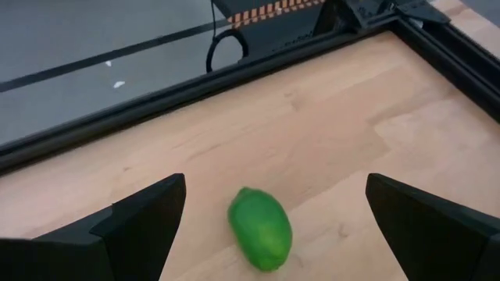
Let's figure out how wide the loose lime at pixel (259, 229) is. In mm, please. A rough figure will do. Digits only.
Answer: 43
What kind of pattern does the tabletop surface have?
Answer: Light wood grain
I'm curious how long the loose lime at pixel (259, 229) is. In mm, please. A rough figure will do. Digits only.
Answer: 67
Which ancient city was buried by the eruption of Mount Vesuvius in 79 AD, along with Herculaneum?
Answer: Pompeii was buried by the eruption of Mount Vesuvius in 79 AD.
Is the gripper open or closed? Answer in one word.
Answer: Open
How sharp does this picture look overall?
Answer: Slightly soft and blurry
